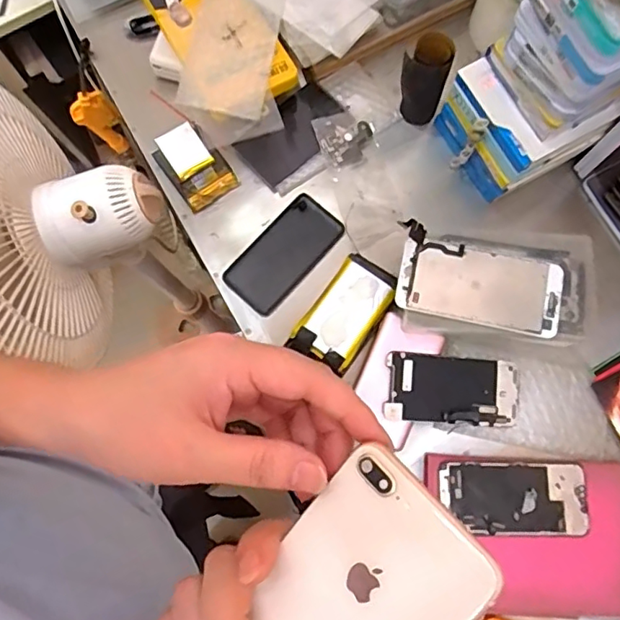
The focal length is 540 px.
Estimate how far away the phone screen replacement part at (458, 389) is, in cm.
54.3
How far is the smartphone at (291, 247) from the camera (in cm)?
59.9
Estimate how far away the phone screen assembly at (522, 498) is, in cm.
52.5
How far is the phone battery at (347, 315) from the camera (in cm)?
55.6
